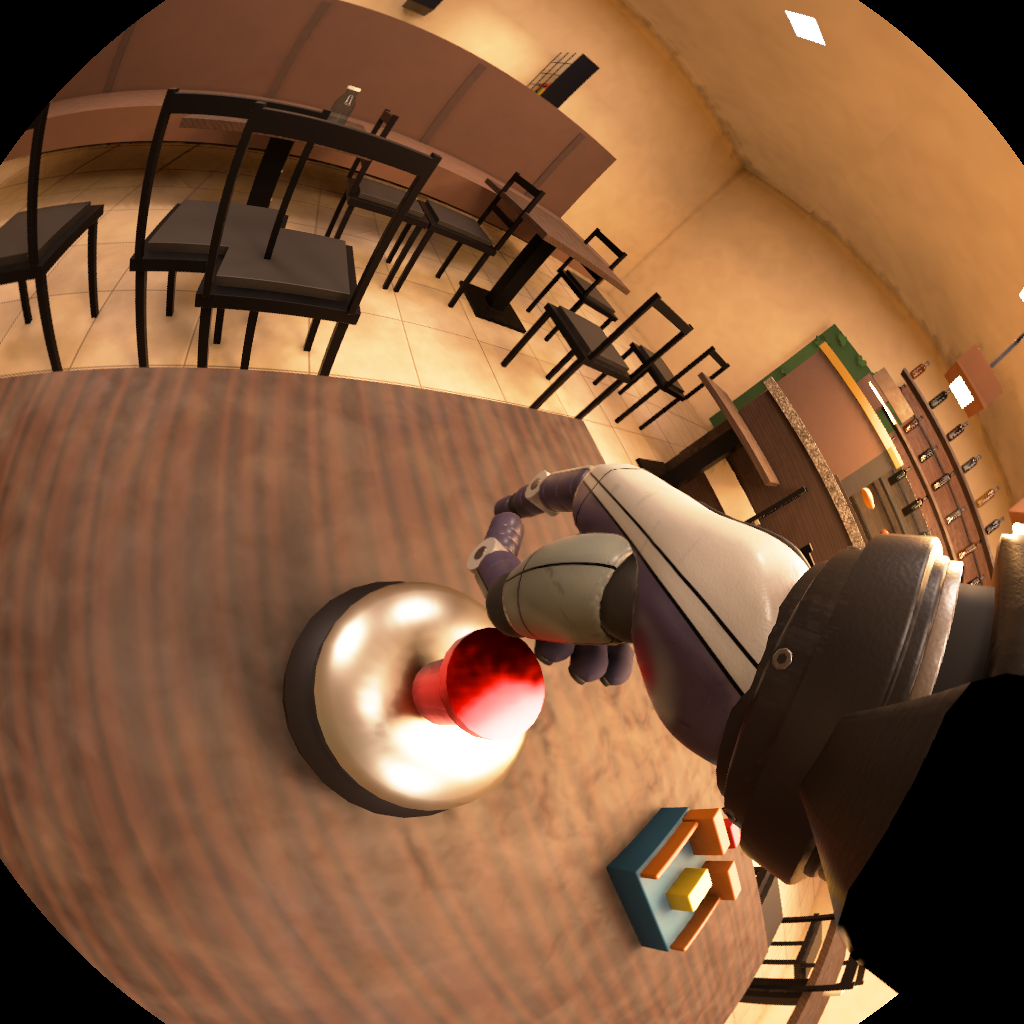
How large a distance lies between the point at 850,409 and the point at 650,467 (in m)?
1.863

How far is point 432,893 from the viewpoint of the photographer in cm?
14.5

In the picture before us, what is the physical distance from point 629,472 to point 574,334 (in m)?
1.794

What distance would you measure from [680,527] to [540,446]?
0.381 meters

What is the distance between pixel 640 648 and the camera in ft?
0.226

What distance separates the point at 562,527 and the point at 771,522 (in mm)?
2464

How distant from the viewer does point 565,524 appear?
40.1cm

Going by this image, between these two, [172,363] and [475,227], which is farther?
[475,227]

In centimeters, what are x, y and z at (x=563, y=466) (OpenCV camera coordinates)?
(6.4, -5.6, 45.5)

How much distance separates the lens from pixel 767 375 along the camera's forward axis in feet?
12.510

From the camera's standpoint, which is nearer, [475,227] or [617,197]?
[475,227]

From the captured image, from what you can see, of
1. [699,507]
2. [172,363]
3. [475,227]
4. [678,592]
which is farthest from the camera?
[475,227]

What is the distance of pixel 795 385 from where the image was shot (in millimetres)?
2380

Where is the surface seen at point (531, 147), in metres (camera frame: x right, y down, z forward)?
(0.193, -3.603, 2.423)

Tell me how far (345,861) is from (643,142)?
20.201 ft

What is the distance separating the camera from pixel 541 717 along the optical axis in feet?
0.872

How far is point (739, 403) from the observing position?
4159 mm

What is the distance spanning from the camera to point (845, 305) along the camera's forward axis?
114.30 inches

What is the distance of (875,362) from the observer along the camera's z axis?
276.2 cm

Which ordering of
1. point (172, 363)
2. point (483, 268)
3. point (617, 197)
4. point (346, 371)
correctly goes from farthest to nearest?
point (617, 197)
point (483, 268)
point (346, 371)
point (172, 363)

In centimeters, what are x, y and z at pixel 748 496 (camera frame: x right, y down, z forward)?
(166.9, -10.9, 226.5)

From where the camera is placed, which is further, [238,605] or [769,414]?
[769,414]

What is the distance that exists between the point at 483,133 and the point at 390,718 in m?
4.147
